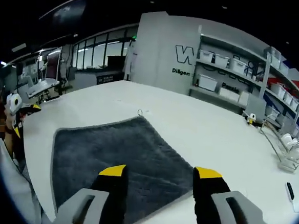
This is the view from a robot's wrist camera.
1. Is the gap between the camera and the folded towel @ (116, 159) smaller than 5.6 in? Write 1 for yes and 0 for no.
0
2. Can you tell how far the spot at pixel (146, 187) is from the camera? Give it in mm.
The spot at pixel (146, 187) sits about 182 mm away.
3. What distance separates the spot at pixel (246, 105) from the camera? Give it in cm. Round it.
Maybe 155 cm.
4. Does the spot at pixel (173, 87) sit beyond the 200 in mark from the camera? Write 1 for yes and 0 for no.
0
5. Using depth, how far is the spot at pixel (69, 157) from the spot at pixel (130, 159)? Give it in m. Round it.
Around 0.18 m, point to point.
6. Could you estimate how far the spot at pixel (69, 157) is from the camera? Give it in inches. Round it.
Close to 9 in.
